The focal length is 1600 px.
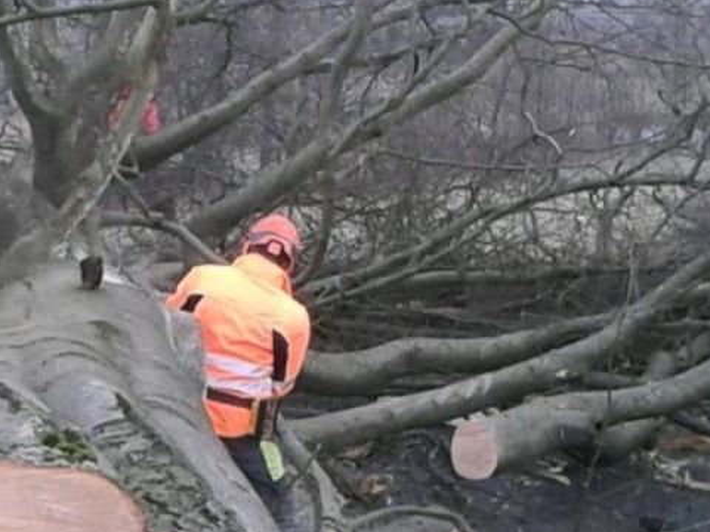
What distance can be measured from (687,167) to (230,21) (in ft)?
7.88

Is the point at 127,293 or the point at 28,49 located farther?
the point at 28,49

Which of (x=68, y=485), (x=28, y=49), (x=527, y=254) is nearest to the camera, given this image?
(x=68, y=485)

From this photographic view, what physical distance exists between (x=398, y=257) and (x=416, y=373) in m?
0.64

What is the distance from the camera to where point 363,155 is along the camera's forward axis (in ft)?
23.4

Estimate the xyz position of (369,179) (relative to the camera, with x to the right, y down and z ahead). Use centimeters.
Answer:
(7, -41, 760)

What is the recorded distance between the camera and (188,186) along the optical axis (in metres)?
7.77

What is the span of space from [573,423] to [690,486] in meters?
1.43

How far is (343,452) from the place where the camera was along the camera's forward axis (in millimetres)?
6375

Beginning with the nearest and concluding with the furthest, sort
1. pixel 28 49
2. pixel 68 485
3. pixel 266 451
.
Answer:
pixel 68 485
pixel 266 451
pixel 28 49

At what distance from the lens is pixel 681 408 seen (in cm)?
624

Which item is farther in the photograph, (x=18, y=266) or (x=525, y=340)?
(x=525, y=340)

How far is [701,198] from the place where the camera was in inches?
304

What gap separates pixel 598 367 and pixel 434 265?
3.39 ft

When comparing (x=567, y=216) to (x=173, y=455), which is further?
(x=567, y=216)

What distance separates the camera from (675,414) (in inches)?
258

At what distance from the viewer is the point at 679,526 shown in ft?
21.9

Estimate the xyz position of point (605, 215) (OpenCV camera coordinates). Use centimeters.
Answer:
(112, -23, 727)

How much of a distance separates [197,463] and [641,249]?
179 inches

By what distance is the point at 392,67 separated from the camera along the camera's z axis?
7.99 metres

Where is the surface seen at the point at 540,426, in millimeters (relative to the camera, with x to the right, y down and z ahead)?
(648, 562, 5682)

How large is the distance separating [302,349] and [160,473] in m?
1.94

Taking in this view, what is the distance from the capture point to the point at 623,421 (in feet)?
20.6
